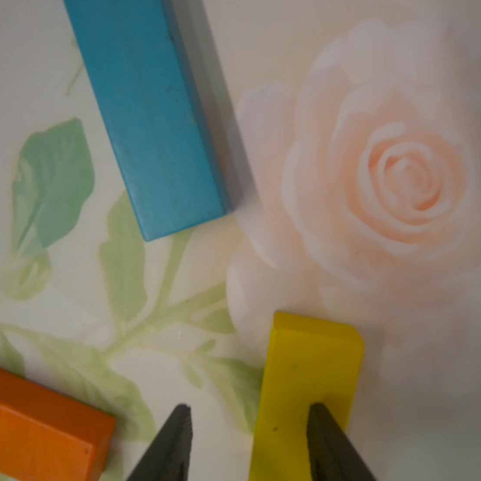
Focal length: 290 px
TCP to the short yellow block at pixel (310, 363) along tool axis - 7 millimeters.
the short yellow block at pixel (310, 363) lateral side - Right.
